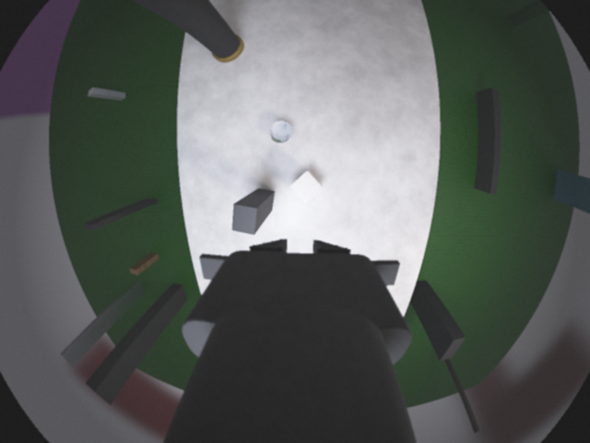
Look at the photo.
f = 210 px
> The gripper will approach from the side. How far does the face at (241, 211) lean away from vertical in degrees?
90
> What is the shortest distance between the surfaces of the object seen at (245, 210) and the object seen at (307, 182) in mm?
48
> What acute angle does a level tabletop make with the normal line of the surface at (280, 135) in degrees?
89
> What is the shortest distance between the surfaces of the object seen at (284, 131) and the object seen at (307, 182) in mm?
83
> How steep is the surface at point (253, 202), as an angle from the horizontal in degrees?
90
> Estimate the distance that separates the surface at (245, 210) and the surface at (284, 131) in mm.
234
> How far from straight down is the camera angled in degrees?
19
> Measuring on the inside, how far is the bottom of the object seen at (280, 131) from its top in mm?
19
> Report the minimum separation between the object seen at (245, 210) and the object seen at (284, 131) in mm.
120
